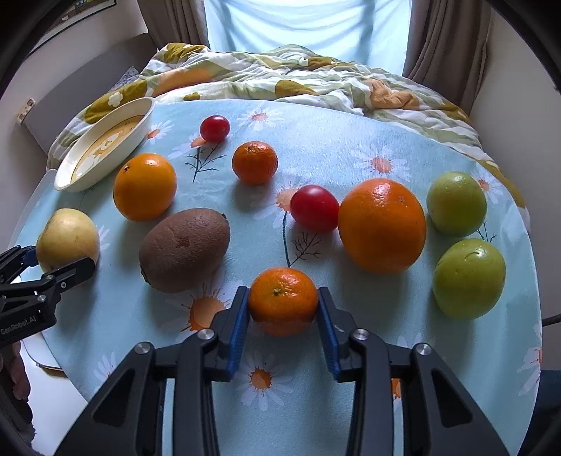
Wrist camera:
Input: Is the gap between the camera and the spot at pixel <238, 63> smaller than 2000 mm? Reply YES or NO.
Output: YES
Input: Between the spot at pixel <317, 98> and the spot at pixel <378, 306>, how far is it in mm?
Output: About 491 mm
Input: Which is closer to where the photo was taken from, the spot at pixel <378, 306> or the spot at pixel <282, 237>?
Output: The spot at pixel <378, 306>
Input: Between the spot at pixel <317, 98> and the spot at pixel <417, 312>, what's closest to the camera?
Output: The spot at pixel <417, 312>
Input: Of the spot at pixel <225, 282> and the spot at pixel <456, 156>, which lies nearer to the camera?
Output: The spot at pixel <225, 282>
